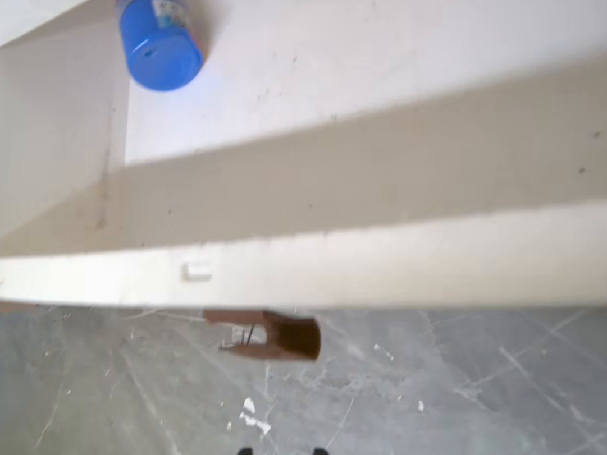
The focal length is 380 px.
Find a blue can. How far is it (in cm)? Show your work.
Position in the image: (164, 58)
Edge pixels: (122, 43), (188, 22)
Span in pixels = √((188 - 122)² + (43 - 22)²) = 69 px
Physical span ≈ 2.7 cm
Depth = focal length · physical span / span in pixels = 380 · 2.7 / 69 = 14.9 cm
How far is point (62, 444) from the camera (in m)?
0.32
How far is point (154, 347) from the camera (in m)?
0.28
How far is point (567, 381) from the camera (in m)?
0.17
